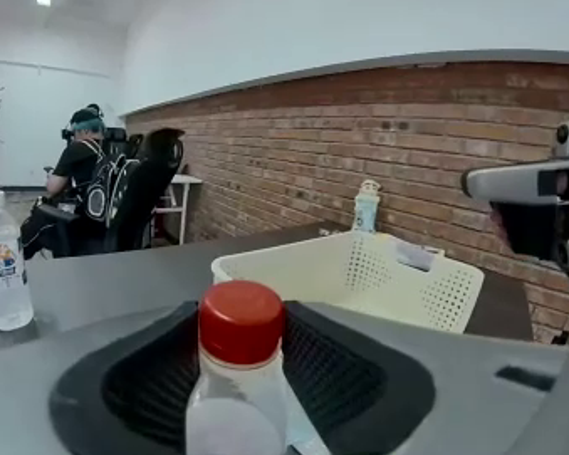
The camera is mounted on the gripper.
Q1. Checking: how far is the spot at pixel (161, 103) from my camera right now? In feet, please.
A1. About 7.1 ft

Q2. Find the distance between the spot at pixel (15, 66) and the camera. In feet, please.
A2. About 6.8 ft

Q3. The spot at pixel (380, 15) vs the spot at pixel (230, 121): is the first one nearer the camera?
A3. Yes

Q4. What's the camera depth reading for the spot at pixel (44, 131)? In feet, please.
A4. About 9.2 ft

Q5. Range to the spot at pixel (111, 103)? In feet, please.
A5. About 11.5 ft

Q6. If I'm looking through this camera, how far away is the spot at pixel (207, 306)? In feet, please.
A6. About 0.3 ft

